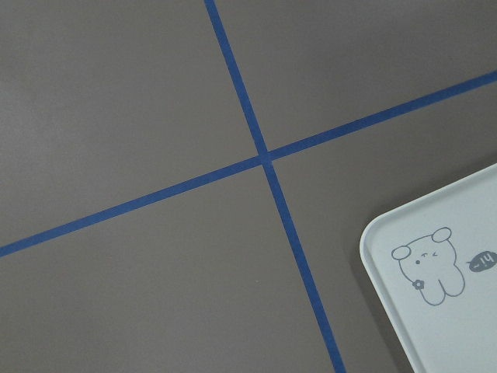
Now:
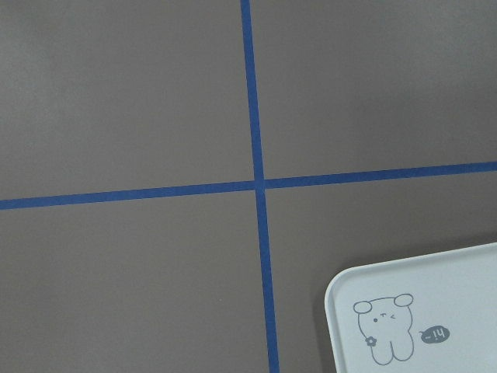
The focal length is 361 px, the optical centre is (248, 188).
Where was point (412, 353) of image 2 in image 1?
[464, 285]
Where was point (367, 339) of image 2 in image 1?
[414, 283]
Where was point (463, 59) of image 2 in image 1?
out of view
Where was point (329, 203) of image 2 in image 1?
[340, 158]
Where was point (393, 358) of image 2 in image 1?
[445, 296]
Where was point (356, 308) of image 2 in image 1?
[395, 255]
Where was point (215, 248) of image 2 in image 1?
[238, 232]
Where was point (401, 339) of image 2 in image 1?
[449, 274]
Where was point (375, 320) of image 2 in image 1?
[417, 262]
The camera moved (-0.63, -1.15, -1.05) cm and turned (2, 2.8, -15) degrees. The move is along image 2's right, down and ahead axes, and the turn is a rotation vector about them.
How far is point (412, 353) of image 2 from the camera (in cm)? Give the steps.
Same point in image 1: (464, 285)
Lens distortion: small
With the camera's turn undone = (464, 285) rotated by (-2, -2.8, 15) degrees = (410, 346)
Parallax in y = 346 - 353 = -7 px, too small to triangulate
Depth by eye: about 35.1 cm
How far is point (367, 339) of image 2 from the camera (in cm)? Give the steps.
Same point in image 1: (414, 283)
Lens distortion: small
With the camera's turn undone = (414, 283) rotated by (-2, -2.8, 15) degrees = (364, 332)
Parallax in y = 332 - 339 = -7 px, too small to triangulate
Depth by eye: about 35.2 cm
